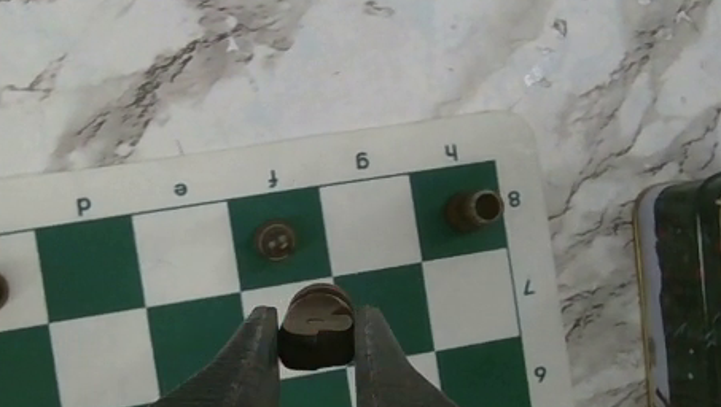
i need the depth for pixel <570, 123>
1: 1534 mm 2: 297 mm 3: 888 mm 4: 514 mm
2
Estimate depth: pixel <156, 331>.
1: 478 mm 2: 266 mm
2
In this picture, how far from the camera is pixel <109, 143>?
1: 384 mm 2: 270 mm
2
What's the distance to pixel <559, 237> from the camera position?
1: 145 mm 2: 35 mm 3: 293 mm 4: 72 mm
3
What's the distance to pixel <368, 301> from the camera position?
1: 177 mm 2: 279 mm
2
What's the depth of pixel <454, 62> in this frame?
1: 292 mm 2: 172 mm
1
